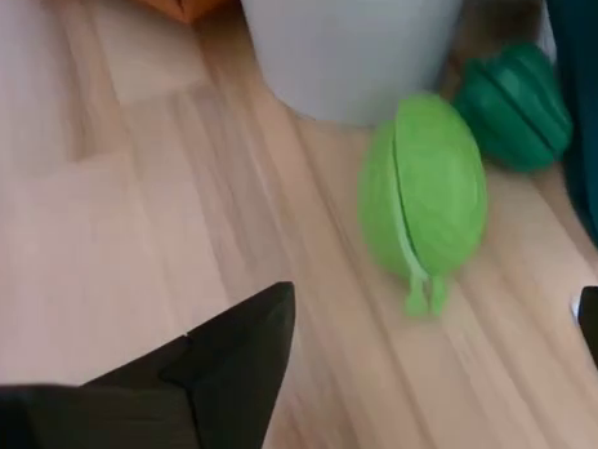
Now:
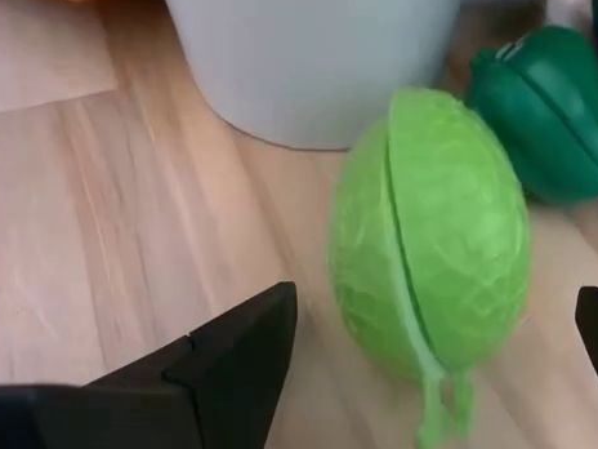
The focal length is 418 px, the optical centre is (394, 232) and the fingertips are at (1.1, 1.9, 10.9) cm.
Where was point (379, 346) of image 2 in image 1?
[384, 254]
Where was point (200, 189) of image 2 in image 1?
[269, 155]
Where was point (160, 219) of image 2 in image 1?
[244, 175]
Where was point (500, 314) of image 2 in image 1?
[464, 241]
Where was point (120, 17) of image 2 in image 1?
[207, 25]
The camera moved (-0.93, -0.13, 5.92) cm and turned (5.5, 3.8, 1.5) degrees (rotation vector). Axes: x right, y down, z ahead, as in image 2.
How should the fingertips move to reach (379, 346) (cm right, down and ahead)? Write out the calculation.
Match in image 1: (384, 254)
Lens distortion: small
Without the rotation = (384, 254) rotated by (-5.5, -3.8, -1.5) degrees = (357, 295)
Shift in y = 295 - 346 = -51 px
Pixels from centre = 295 - 232 = 63 px
Depth = (focal length · move down - pixels from centre · move ahead) / shift = (418 · (-0.13) - 63 · 5.92) / (-51) = (-54.34 - 372.96) / (-51) = -427.3 / (-51) = 8.4 cm
Right of the camera = (x - centre x) · depth / focal length = (379 - 394) · 8.4 / 418 = -0.3 cm
Down from the camera = (y - centre y) · depth / focal length = (346 - 232) · 8.4 / 418 = 2.3 cm
From the fingertips = (right, down, depth) - fingertips = (-0.3, 2.3, 8.4) - (1.1, 1.9, 10.9) = (-1.4, 0.4, -2.5) cm
Between the fingers? maybe
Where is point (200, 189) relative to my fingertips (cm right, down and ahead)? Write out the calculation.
Match in image 1: (269, 155)
Lens distortion: small
Without the rotation = (269, 155) rotated by (-5.5, -3.8, -1.5) degrees = (238, 198)
Shift in x = 238 - 200 = 38 px
Pixels from centre = 238 - 394 = -156 px
Depth = (focal length · move right - pixels from centre · move ahead) / shift = (418 · (-0.93) - (-156) · 5.92) / 38 = (-388.74 - (-923.52)) / 38 = 534.78 / 38 = 14.1 cm
Right of the camera = (x - centre x) · depth / focal length = (200 - 394) · 14.1 / 418 = -6.5 cm
Down from the camera = (y - centre y) · depth / focal length = (189 - 232) · 14.1 / 418 = -1.5 cm
From the fingertips = (right, down, depth) - fingertips = (-6.5, -1.5, 14.1) - (1.1, 1.9, 10.9) = (-7.6, -3.4, 3.2) cm
Between the fingers? no
